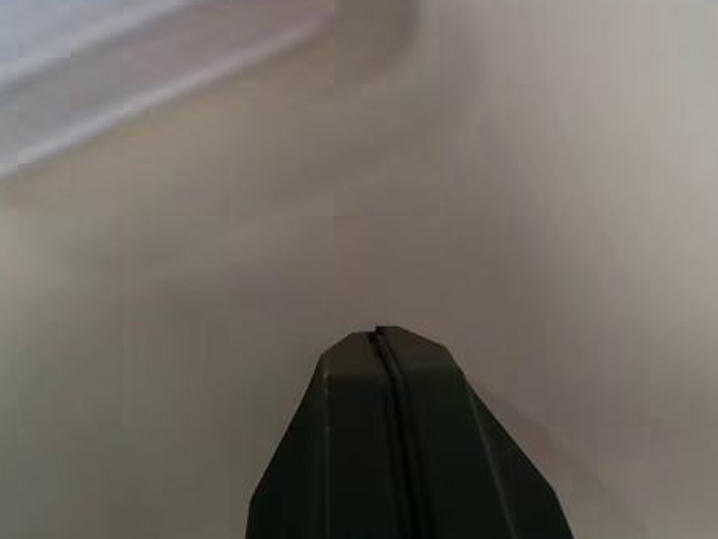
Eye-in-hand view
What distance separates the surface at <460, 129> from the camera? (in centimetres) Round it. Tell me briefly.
In camera coordinates, the surface at <460, 129> has a depth of 11 cm.

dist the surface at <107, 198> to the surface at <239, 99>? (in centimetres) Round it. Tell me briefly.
The surface at <107, 198> and the surface at <239, 99> sit about 3 cm from each other.

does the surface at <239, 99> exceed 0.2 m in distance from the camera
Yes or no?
no

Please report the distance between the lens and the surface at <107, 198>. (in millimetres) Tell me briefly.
The distance from the camera to the surface at <107, 198> is 101 mm.

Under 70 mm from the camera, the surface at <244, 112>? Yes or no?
no

